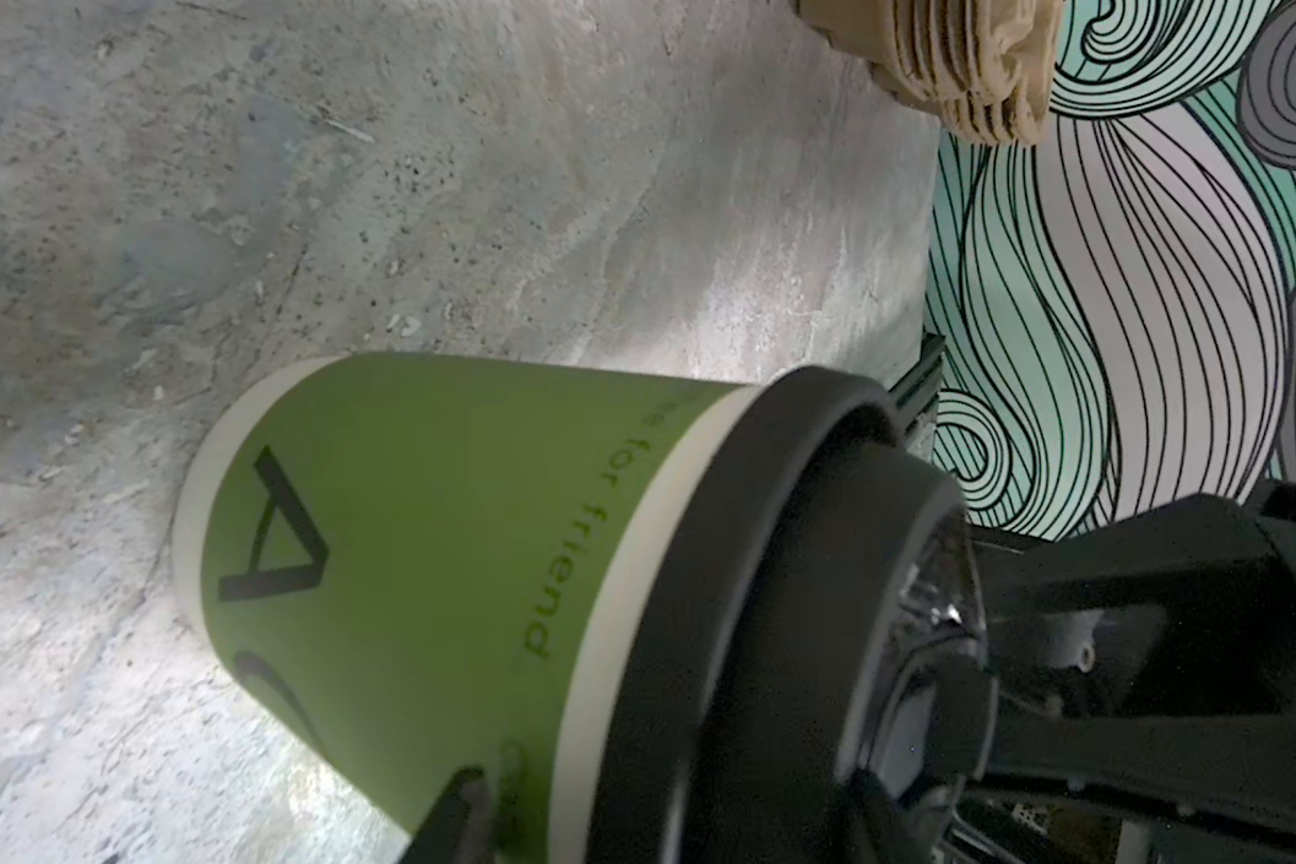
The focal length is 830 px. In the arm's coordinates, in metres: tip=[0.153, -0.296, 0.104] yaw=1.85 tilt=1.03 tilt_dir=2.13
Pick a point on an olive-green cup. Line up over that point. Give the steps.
Olive-green cup: pixel (406, 572)
Going straight down, the gripper lands at: (329, 659)
Gap right in the image ≈ 0.002 m
Gap up in the image ≈ 0.017 m
Image right, in the arm's axes = (cos(yaw), sin(yaw)) = (cos(1.85), sin(1.85)) = (-0.276, 0.961)
Image up, in the arm's axes = (-sin(yaw), cos(yaw)) = (-0.961, -0.276)
Move = gap right × image right + gap up × image up = 0.002 × (-0.276, 0.961) + 0.017 × (-0.961, -0.276) = (-0.017, -0.003) m
Goal = tip + move = (0.153, -0.296) + (-0.017, -0.003) = (0.136, -0.299) m
Distance to move = √((-0.017)² + (-0.003)²) = 0.017 m
Lined up before the move (within 0.02 m)? 0.017 < 0.02, so yes
